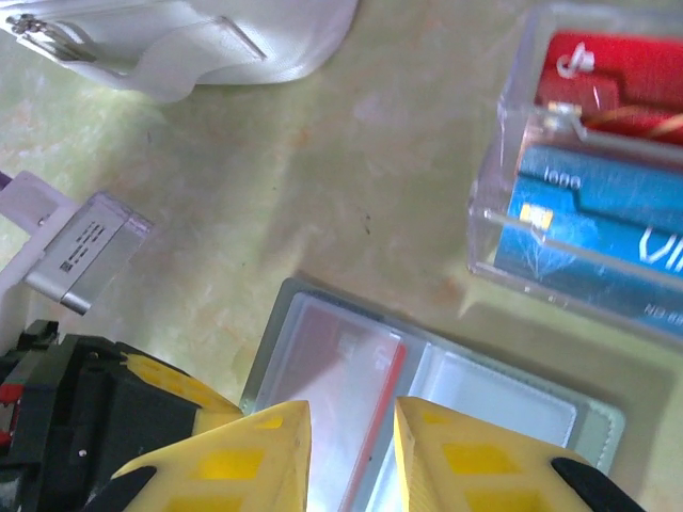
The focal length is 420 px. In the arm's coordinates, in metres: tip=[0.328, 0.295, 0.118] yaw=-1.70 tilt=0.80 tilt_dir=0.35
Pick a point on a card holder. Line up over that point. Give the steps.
Card holder: pixel (479, 400)
Spot straight below the gripper: (447, 391)
Offset right in the picture ~ 0.013 m
Offset up in the picture ~ -0.003 m
Picture right, in the arm's axes = (cos(yaw), sin(yaw)) = (cos(-1.70), sin(-1.70)) = (-0.129, -0.992)
Picture up, in the arm's axes = (-sin(yaw), cos(yaw)) = (0.992, -0.129)
Move = offset right * picture right + offset up * picture up = 0.013 * (-0.129, -0.992) + (-0.003) * (0.992, -0.129) = (-0.005, -0.013) m
New position = tip + move = (0.328, 0.295) + (-0.005, -0.013) = (0.323, 0.282) m
Distance to move = sqrt((-0.005)**2 + (-0.013)**2) = 0.014 m
Lined up before the move (within 0.02 m)? 0.014 < 0.02, so yes
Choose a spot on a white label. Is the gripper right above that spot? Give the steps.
White label: pixel (89, 248)
Spot straight below the gripper: (447, 391)
Offset right in the picture ~ -0.101 m
Offset up in the picture ~ 0.054 m
Picture right, in the arm's axes = (cos(yaw), sin(yaw)) = (cos(-1.70), sin(-1.70)) = (-0.129, -0.992)
Picture up, in the arm's axes = (-sin(yaw), cos(yaw)) = (0.992, -0.129)
Move = offset right * picture right + offset up * picture up = -0.101 * (-0.129, -0.992) + 0.054 * (0.992, -0.129) = (0.067, 0.093) m
New position = tip + move = (0.328, 0.295) + (0.067, 0.093) = (0.395, 0.388) m
Distance to move = sqrt(0.067**2 + 0.093**2) = 0.115 m
Lined up (within 0.02 m)? 0.115 >= 0.02, so no
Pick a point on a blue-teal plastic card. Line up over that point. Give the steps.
Blue-teal plastic card: pixel (598, 236)
Spot straight below the gripper: (447, 391)
Offset right in the picture ~ 0.062 m
Offset up in the picture ~ 0.052 m
Picture right, in the arm's axes = (cos(yaw), sin(yaw)) = (cos(-1.70), sin(-1.70)) = (-0.129, -0.992)
Picture up, in the arm's axes = (-sin(yaw), cos(yaw)) = (0.992, -0.129)
Move = offset right * picture right + offset up * picture up = 0.062 * (-0.129, -0.992) + 0.052 * (0.992, -0.129) = (0.044, -0.068) m
New position = tip + move = (0.328, 0.295) + (0.044, -0.068) = (0.372, 0.227) m
Distance to move = sqrt(0.044**2 + (-0.068)**2) = 0.081 m
Lined up before the move (within 0.02 m)? 0.081 >= 0.02, so no
